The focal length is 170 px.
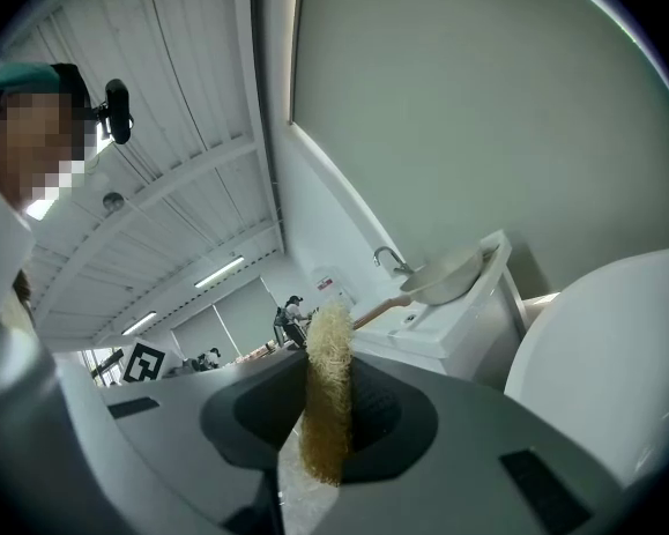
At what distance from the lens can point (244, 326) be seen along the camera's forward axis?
3791 millimetres

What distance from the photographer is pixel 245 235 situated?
3.181 m

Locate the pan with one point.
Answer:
[450, 273]

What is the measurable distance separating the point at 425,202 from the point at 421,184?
101mm

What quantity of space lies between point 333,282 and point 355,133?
1.600 meters

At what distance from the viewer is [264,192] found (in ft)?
8.531

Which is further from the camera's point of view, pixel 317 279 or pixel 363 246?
pixel 317 279

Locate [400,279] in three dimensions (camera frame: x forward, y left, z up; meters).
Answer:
(1.099, -0.424, -0.075)

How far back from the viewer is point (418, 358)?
1.330 feet

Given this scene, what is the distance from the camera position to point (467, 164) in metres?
0.564

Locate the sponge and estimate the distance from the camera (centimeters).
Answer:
(329, 388), 8.8 centimeters

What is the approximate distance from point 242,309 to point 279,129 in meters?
3.839

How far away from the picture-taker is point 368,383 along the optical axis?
79mm

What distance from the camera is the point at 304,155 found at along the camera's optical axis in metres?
1.336

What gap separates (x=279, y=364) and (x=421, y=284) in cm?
65.4

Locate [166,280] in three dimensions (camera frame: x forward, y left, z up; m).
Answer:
(2.620, 3.306, -0.274)

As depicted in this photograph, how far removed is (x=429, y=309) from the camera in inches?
20.57

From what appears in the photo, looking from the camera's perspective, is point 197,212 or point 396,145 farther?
point 197,212

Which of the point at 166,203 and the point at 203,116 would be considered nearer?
the point at 203,116
